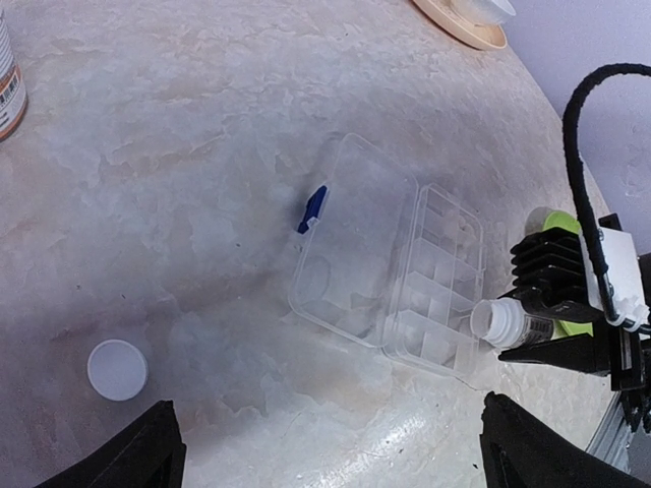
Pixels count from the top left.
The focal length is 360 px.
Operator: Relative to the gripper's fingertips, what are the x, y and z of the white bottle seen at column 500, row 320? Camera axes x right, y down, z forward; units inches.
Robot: (4.1, -0.2, 4.1)
